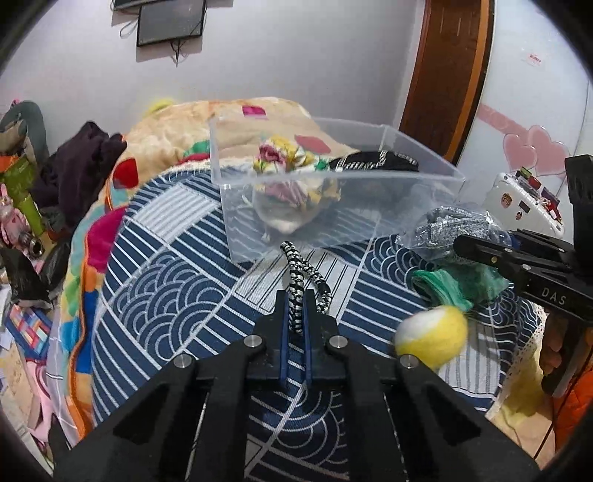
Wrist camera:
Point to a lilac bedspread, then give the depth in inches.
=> Can't see any lilac bedspread
Point to the blue wave-patterned bedspread, then give the depth in inches.
=> (167, 289), 6 inches
is there a yellow-and-white plush ball here
(Y/N)
=> Y
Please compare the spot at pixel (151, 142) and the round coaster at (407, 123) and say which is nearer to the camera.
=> Round coaster not found
